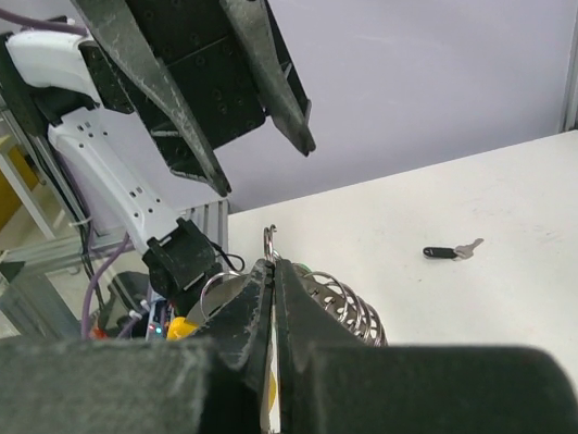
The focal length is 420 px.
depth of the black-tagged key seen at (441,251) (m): 0.615
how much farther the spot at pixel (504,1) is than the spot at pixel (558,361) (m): 0.287
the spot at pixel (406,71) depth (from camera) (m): 0.783
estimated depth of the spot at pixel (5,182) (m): 2.736
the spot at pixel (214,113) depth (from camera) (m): 0.226
